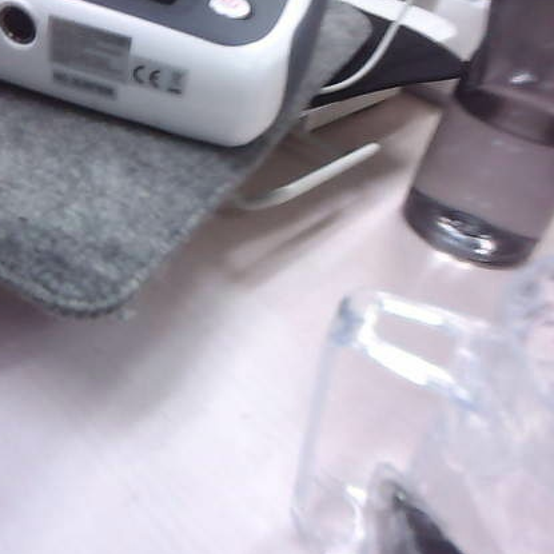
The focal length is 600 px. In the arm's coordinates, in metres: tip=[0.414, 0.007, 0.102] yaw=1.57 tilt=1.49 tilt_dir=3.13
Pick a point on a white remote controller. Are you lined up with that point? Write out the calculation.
White remote controller: pixel (94, 14)
Where the gripper would land, going straight down: below the picture
Error right in the picture: about -0.038 m
Error up in the picture: about 0.134 m
Picture right, in the arm's axes = (cos(yaw), sin(yaw)) = (cos(1.57), sin(1.57)) = (0.001, 1.000)
Picture up, in the arm's axes = (-sin(yaw), cos(yaw)) = (-1.000, 0.001)
Move = error right * picture right + error up * picture up = -0.038 * (0.001, 1.000) + 0.134 * (-1.000, 0.001) = (-0.134, -0.038) m
New position = tip + move = (0.414, 0.007) + (-0.134, -0.038) = (0.280, -0.031) m
Length of the move = sqrt((-0.134)^2 + (-0.038)^2) = 0.139 m
Lined up (within 0.02 m)? 0.139 >= 0.02, so no
